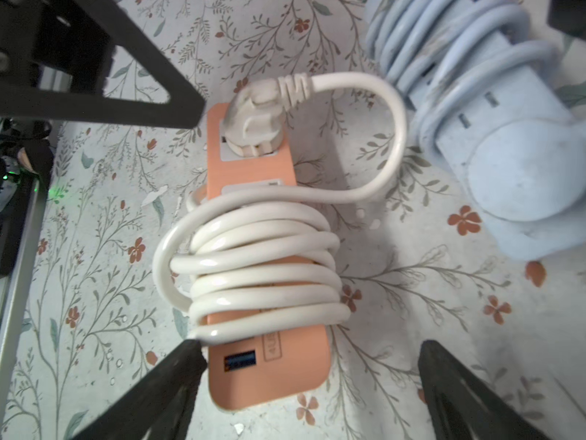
Between the orange power strip seen at (265,386) and the floral mat seen at (418,315), which is further from where the shot was taken?
The floral mat.
the depth at the blue strip seen at (524,171)? [cm]
8.6 centimeters.
Depth reading at pixel (293,399)? [cm]
14.6 centimeters.
